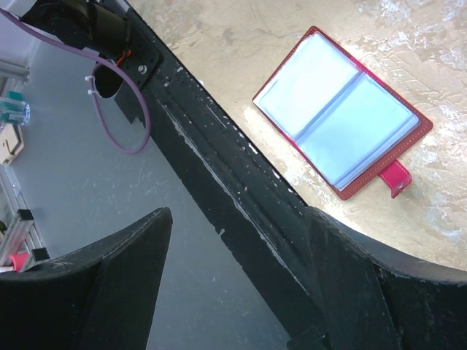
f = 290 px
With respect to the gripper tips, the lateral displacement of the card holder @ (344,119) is 10.3 cm right.
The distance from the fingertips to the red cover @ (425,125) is 20.2 cm.
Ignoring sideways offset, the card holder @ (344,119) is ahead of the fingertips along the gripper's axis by 13.9 cm.
